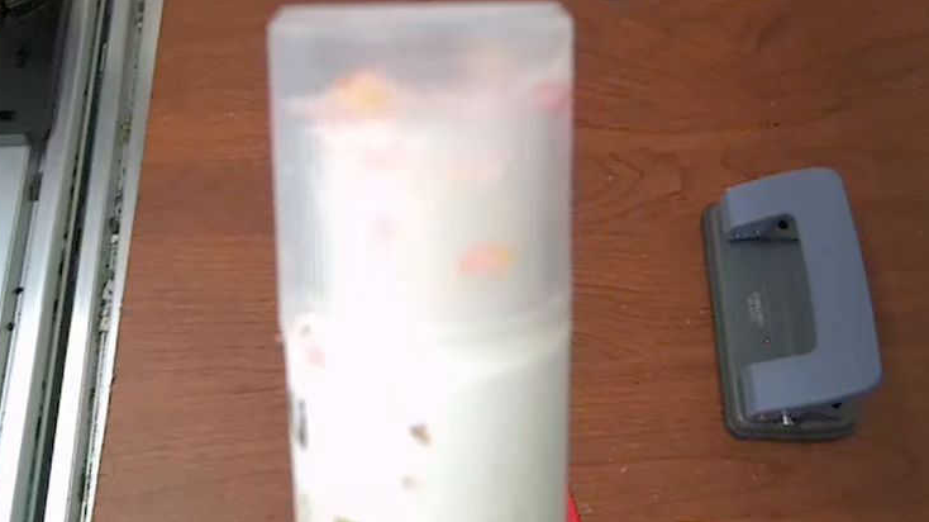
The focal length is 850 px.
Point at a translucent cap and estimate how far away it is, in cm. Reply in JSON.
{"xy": [415, 95], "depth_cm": 5.9}
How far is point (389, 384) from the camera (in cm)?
6.2
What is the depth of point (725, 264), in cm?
39.4
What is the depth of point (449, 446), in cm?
6.2
